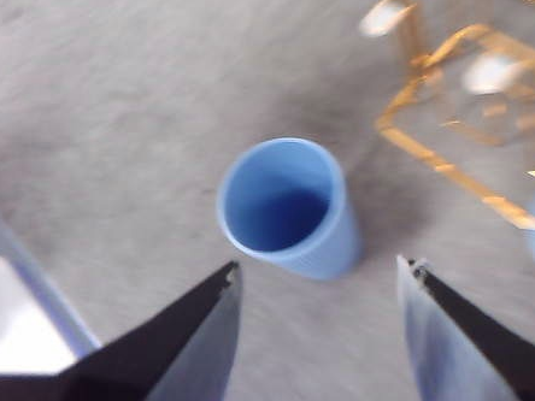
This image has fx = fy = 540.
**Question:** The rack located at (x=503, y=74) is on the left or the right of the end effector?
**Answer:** right

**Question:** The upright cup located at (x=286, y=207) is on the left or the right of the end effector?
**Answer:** left

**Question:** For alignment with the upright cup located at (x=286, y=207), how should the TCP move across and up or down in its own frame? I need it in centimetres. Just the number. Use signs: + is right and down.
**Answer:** (-3.3, 10.6)

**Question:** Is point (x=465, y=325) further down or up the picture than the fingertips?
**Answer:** down

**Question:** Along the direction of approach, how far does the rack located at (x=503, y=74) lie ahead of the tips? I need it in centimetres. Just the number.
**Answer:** 18.1

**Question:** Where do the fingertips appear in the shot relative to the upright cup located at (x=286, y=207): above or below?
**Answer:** below

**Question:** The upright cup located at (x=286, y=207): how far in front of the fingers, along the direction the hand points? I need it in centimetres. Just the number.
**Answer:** 26.2

